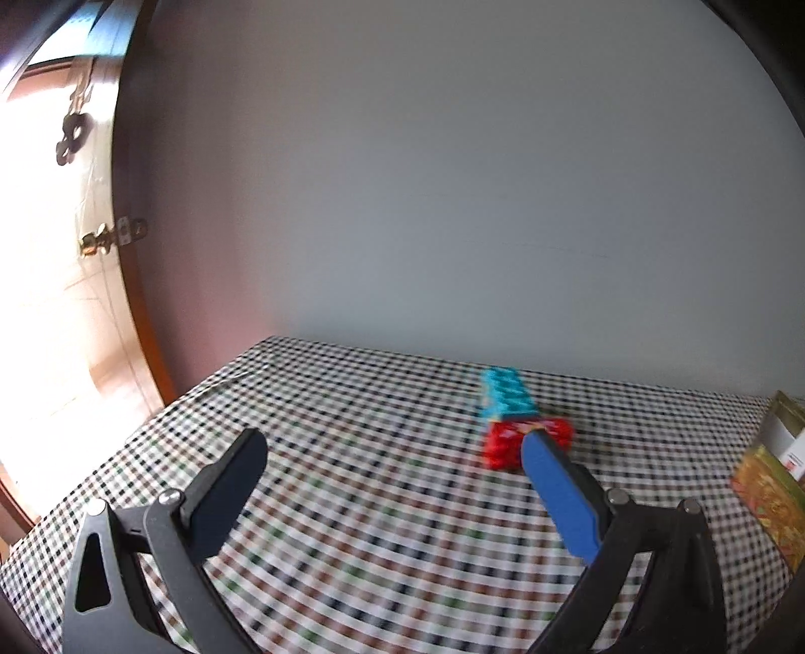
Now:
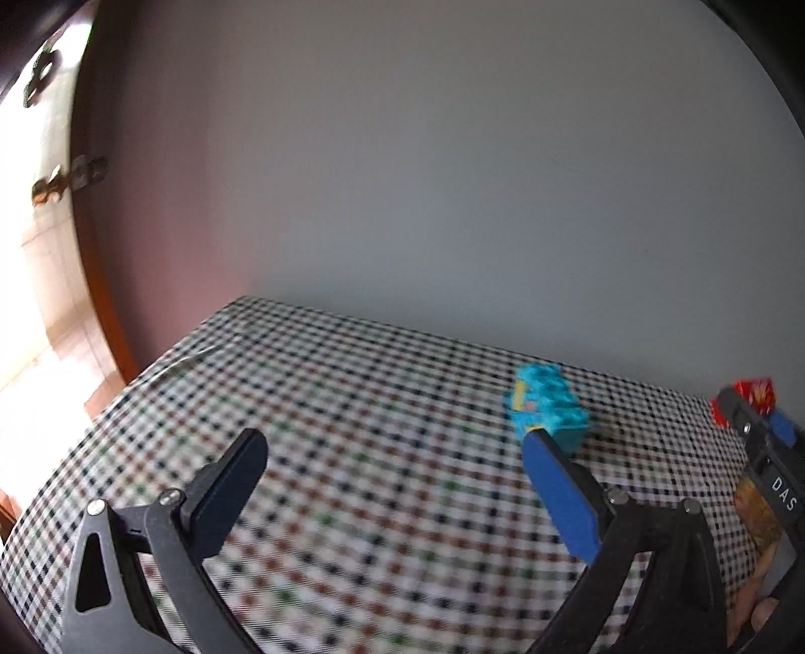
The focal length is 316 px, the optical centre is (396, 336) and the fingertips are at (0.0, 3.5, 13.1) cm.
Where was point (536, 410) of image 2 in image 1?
[490, 404]
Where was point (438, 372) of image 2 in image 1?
[423, 384]
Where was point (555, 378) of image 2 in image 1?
[512, 376]
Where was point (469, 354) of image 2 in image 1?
[452, 370]
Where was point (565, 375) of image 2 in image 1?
[541, 380]
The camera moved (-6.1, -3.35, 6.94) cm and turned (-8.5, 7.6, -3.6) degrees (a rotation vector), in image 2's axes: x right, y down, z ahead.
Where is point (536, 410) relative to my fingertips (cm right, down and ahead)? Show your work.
Same point in image 1: (490, 404)
Lens distortion: too large to triangulate
Depth by eye ~ 21.8 cm
Right of the camera ~ 10.6 cm
Down from the camera ~ 5.6 cm
Offset = (right, down, depth) - fingertips = (10.6, 5.6, 21.8) - (0.0, 3.5, 13.1) = (10.6, 2.1, 8.7) cm
Is that point where the fingertips would close? no
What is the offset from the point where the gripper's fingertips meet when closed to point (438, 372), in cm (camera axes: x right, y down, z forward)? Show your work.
Same point in image 1: (423, 384)
Lens distortion: small
Corrected for the turn = (423, 384) rotated by (8.5, -7.6, 3.6) degrees = (379, 337)
Shift in x = 379 - 438 = -59 px
Pixels from centre = 379 - 396 = -17 px
Depth = (focal length * move right - pixels from centre * move ahead) / shift = (316 * (-6.1) - (-17) * 6.94) / (-59) = (-1927.6 - (-117.98)) / (-59) = -1809.62 / (-59) = 30.7 cm
Right of the camera = (x - centre x) * depth / focal length = (438 - 396) * 30.7 / 316 = 4.1 cm
Down from the camera = (y - centre y) * depth / focal length = (372 - 336) * 30.7 / 316 = 3.5 cm
Offset = (right, down, depth) - fingertips = (4.1, 3.5, 30.7) - (0.0, 3.5, 13.1) = (4.1, 0.0, 17.6) cm
Is that point where the fingertips would close? no
